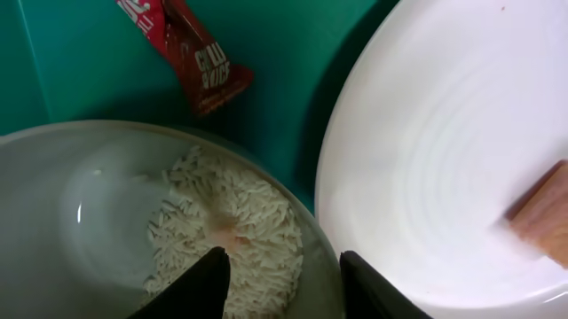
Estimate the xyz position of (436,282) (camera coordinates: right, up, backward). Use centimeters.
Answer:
(7.5, -6.0, -14.1)

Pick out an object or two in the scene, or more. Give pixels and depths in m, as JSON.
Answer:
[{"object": "white bowl", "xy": [89, 204], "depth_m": 0.113}, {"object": "orange food cube", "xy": [541, 213], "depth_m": 0.116}, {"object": "pale plate", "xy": [444, 133], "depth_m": 0.115}, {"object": "red packet", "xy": [192, 53], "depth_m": 0.093}, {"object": "rice grains", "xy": [240, 231], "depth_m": 0.112}, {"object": "teal tray", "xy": [293, 53], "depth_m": 0.105}]

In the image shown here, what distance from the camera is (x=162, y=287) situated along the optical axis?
0.404 ft

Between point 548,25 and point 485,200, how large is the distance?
0.232 ft

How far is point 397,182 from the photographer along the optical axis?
0.121 m

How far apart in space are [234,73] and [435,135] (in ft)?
0.268

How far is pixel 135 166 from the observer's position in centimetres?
10.8

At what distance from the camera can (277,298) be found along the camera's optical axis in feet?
0.389

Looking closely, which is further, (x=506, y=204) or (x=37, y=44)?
(x=506, y=204)

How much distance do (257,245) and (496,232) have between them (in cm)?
11.0

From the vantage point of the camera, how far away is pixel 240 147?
115 mm

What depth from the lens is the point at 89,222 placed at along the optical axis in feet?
0.378

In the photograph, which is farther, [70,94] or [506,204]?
[506,204]

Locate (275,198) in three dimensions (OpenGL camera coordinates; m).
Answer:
(-0.003, -0.014, -0.108)

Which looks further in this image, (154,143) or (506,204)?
(506,204)

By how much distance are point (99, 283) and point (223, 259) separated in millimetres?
71

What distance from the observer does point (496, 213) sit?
0.129 meters

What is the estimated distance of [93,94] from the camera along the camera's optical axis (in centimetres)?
10.6
